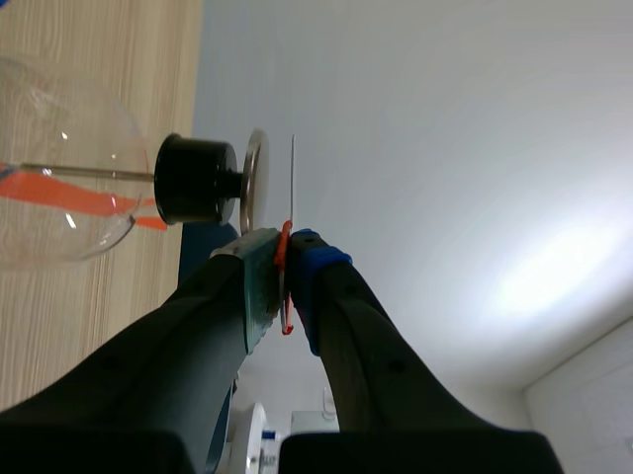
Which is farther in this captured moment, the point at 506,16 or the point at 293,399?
the point at 293,399

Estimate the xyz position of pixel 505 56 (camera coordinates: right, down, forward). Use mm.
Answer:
(462, -449, 964)

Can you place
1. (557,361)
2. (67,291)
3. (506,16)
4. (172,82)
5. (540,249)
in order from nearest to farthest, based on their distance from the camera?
(67,291) → (172,82) → (506,16) → (540,249) → (557,361)

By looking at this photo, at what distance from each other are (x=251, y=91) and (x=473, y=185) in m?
0.764

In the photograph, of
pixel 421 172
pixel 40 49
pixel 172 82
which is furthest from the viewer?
pixel 421 172

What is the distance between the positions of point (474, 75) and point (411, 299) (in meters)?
1.097

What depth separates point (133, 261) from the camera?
39.8cm

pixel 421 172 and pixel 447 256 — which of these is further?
pixel 447 256

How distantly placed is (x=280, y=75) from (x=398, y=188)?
0.536 m

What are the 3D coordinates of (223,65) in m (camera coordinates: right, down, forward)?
(-0.259, -0.440, 0.999)

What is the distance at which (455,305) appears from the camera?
1.851 metres

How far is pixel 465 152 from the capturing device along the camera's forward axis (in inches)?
46.69

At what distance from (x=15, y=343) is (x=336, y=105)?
97.1 cm

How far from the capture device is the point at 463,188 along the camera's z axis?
4.248 ft

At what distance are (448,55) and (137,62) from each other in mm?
827

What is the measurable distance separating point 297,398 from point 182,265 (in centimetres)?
228.5

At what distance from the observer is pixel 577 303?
176.9cm

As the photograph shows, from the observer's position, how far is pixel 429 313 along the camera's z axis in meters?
1.914

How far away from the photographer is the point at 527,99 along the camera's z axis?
1.046 meters

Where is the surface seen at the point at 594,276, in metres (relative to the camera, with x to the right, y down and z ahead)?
(1.148, 0.179, 1.612)

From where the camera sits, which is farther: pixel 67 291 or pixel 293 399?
pixel 293 399

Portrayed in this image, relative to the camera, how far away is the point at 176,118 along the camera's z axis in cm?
49.1

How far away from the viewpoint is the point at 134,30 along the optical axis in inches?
14.05
